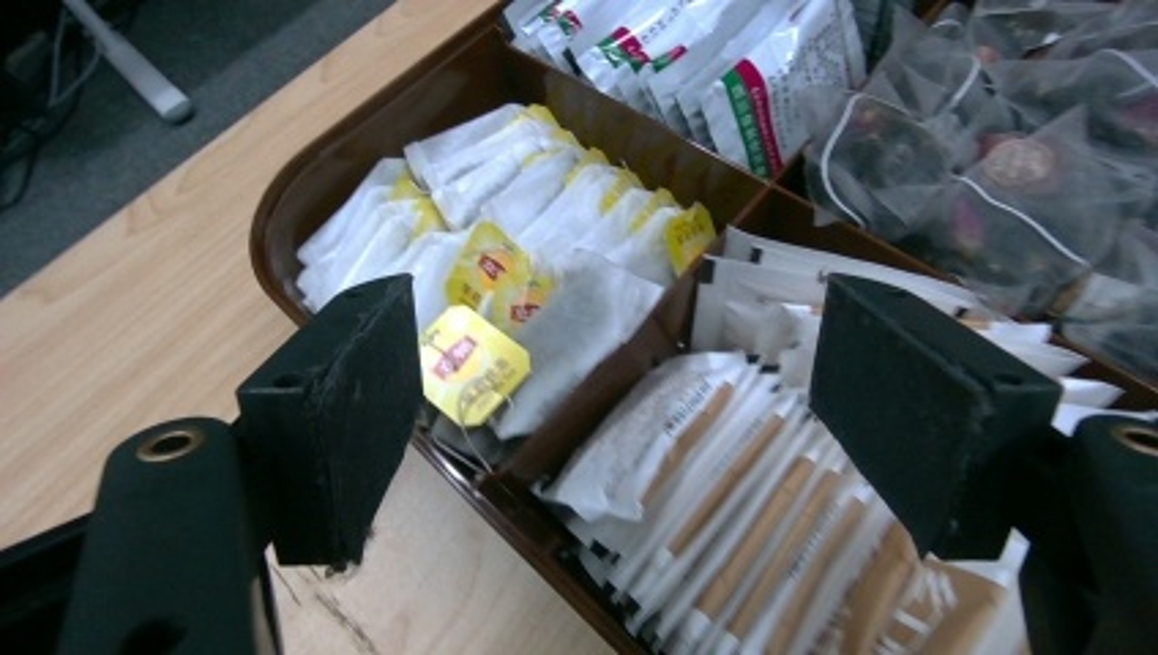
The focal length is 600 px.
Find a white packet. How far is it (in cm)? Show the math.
Position in the image: (596, 309)
Edges: (517, 435), (617, 268)
Size in the image = sqrt((617 - 517)^2 + (435 - 268)^2) = 195 px
True size: about 5.4 cm
Distance = focal length * true size / size in the image = 600 * 5.4 / 195 = 16.6 cm
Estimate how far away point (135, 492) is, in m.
0.061
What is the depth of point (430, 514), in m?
0.199
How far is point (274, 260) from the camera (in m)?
0.186
